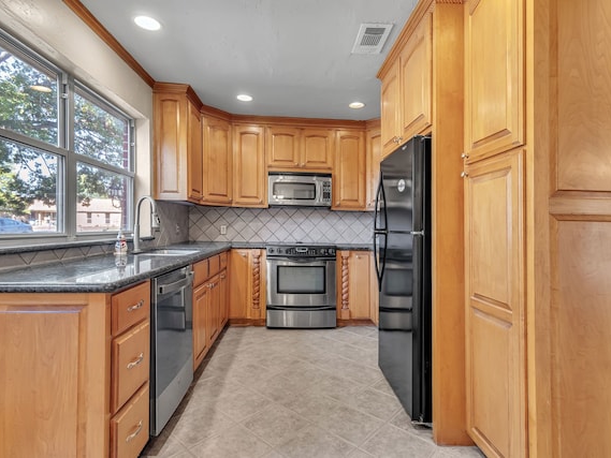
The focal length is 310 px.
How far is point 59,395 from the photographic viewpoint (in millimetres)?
1138

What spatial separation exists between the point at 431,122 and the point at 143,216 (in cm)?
254

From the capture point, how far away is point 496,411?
131 centimetres

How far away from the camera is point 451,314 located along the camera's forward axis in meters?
1.63

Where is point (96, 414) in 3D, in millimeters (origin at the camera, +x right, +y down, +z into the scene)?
(-782, 694, 1146)

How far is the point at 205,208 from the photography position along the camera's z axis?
3934 mm

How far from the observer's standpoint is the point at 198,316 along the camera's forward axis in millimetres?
2331

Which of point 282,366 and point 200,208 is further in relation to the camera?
point 200,208

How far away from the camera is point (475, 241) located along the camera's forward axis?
1491mm

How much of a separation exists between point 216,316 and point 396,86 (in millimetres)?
2510

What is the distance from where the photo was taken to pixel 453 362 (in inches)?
63.8

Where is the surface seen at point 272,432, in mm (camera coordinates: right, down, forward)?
(-183, 1121, 1683)

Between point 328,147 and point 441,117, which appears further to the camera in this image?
point 328,147

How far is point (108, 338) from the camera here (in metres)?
1.17

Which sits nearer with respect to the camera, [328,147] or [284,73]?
[284,73]

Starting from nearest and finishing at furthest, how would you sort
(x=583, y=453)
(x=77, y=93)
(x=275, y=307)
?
(x=583, y=453), (x=77, y=93), (x=275, y=307)

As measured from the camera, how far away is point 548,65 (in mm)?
1110

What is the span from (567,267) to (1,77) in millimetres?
2622

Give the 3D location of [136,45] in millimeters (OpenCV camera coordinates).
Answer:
(-1209, -1316, 2200)

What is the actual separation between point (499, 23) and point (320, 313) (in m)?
2.89

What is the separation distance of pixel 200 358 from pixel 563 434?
2177mm

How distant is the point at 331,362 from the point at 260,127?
272 cm

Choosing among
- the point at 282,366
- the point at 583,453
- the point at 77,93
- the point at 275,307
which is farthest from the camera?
the point at 275,307
